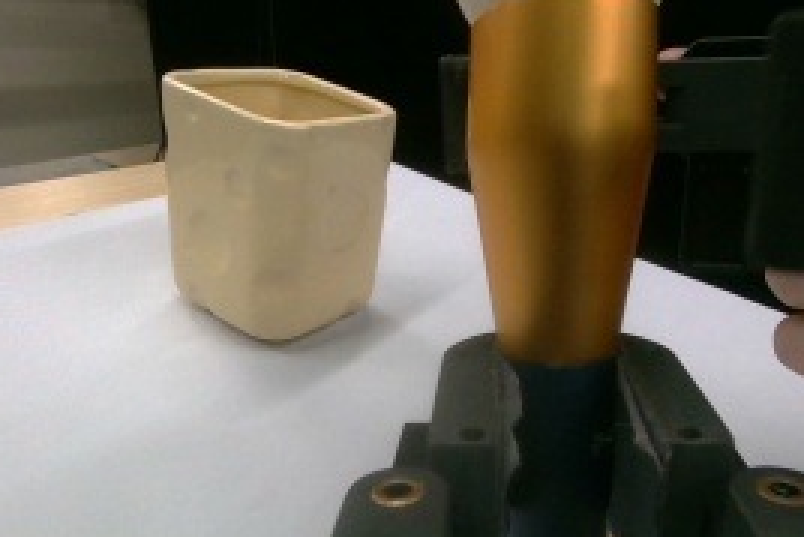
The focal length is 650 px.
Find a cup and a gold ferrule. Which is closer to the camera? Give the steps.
Cup: pixel (283, 142), depth ≈ 25.8 cm
Gold ferrule: pixel (559, 40), depth ≈ 6.7 cm
Comparison: 6.7 < 25.8
Closer to the camera: gold ferrule
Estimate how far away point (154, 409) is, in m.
0.261
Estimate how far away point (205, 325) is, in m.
0.316
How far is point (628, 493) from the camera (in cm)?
7.8
